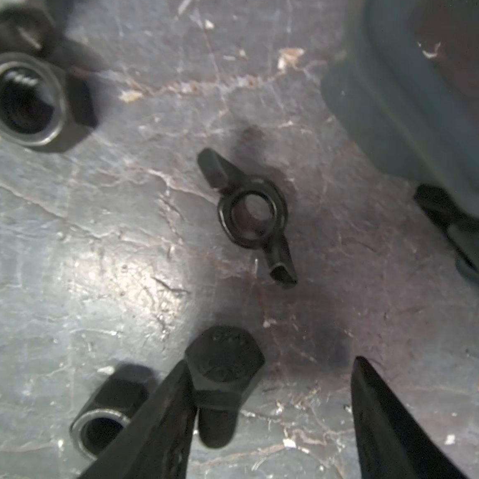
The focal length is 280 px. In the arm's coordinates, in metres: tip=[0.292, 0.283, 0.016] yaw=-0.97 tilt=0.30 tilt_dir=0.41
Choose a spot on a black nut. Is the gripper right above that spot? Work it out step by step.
Black nut: pixel (36, 99)
Going straight down, the gripper lands at: (275, 370)
Offset right in the picture ≈ -0.064 m
Offset up in the picture ≈ 0.083 m
Picture right, in the arm's axes = (cos(yaw), sin(yaw)) = (cos(-0.97), sin(-0.97)) = (0.565, -0.825)
Picture up, in the arm's axes = (-sin(yaw), cos(yaw)) = (0.825, 0.565)
Move = offset right * picture right + offset up * picture up = -0.064 * (0.565, -0.825) + 0.083 * (0.825, 0.565) = (0.032, 0.100) m
Goal = tip + move = (0.292, 0.283) + (0.032, 0.100) = (0.324, 0.383) m
Length of the move = sqrt(0.032^2 + 0.100^2) = 0.105 m
Lined up (within 0.02 m)? 0.105 >= 0.02, so no
